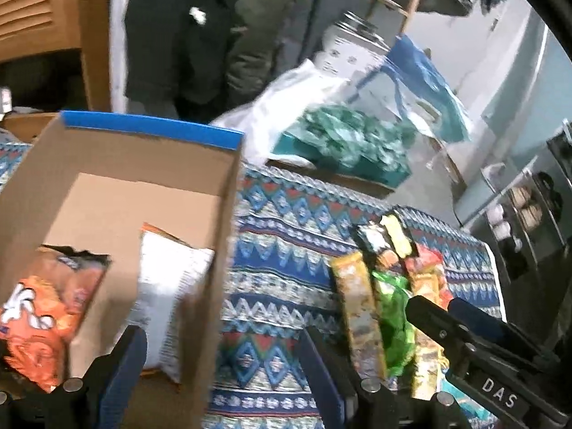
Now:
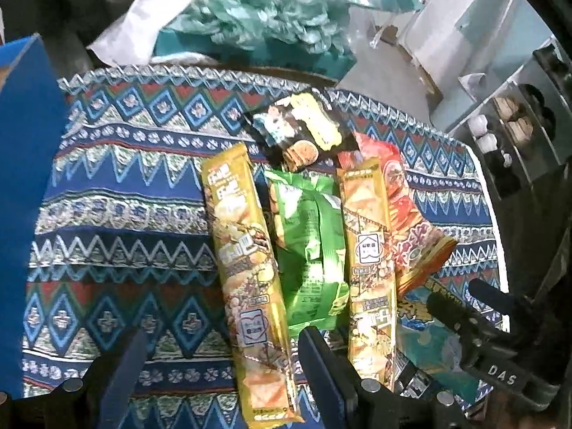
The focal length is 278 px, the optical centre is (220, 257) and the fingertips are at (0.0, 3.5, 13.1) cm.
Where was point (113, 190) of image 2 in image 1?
[280, 271]
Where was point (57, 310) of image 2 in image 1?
[242, 354]
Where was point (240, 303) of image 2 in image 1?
[361, 353]
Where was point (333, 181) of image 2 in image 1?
[407, 280]
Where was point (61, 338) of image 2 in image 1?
[243, 375]
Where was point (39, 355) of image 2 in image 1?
[221, 389]
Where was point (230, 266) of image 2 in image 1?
[355, 331]
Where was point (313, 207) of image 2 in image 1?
[400, 297]
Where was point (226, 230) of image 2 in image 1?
[353, 309]
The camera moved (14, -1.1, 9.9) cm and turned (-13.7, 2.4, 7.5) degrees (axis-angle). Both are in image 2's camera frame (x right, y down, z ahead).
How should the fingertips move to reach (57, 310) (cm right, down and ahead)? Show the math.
In image 1: (242, 354)
Lens distortion: too large to triangulate
Depth by eye: about 17.8 cm
Right of the camera: about -12.1 cm
Down from the camera: about 4.0 cm
From the fingertips = (right, down, depth) - fingertips = (-12.1, 4.0, 17.8) - (0.0, 3.5, 13.1) = (-12.1, 0.5, 4.7) cm
Between the fingers? no
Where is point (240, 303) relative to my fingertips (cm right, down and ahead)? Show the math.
In image 1: (361, 353)
Lens distortion: too large to triangulate
Depth by eye: about 18.8 cm
Right of the camera = (x - centre x) * depth / focal length = (240 - 220) * 18.8 / 278 = 1.4 cm
Down from the camera = (y - centre y) * depth / focal length = (303 - 257) * 18.8 / 278 = 3.1 cm
From the fingertips = (right, down, depth) - fingertips = (1.4, 3.1, 18.8) - (0.0, 3.5, 13.1) = (1.4, -0.4, 5.7) cm
Between the fingers? no
